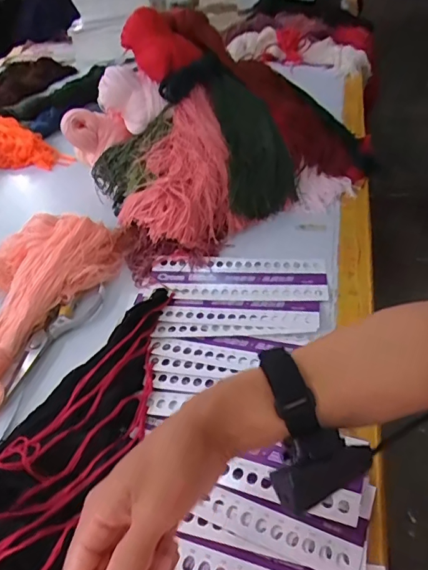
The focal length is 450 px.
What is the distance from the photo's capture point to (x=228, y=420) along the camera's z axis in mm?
313

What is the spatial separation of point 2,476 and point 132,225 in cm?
40.4

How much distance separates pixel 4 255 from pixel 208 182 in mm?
326

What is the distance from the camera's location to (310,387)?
12.90 inches

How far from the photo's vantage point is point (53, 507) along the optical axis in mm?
384

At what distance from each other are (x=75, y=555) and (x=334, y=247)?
508 millimetres

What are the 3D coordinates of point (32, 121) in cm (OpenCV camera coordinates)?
(-44.0, -39.6, 109.7)

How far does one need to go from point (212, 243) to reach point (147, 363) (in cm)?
23.9

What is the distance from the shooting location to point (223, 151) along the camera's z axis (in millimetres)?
687

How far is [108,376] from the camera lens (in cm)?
49.6

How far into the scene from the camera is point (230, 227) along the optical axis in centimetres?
70.2

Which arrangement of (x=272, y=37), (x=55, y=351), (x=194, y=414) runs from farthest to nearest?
1. (x=272, y=37)
2. (x=55, y=351)
3. (x=194, y=414)

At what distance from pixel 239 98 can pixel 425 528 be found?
37.77 inches

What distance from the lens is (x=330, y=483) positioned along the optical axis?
1.016 feet

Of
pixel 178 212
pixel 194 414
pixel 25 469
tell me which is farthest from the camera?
pixel 178 212

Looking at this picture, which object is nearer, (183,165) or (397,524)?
(183,165)

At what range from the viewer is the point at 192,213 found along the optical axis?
0.662 meters

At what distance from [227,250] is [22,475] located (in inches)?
15.83

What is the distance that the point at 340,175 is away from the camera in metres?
0.799

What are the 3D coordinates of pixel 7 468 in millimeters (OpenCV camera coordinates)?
(-185, 165, 407)

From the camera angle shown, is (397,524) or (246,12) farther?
(246,12)

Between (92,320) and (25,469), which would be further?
(92,320)

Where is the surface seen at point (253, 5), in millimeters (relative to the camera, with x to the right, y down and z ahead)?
(143, -1007, 1637)
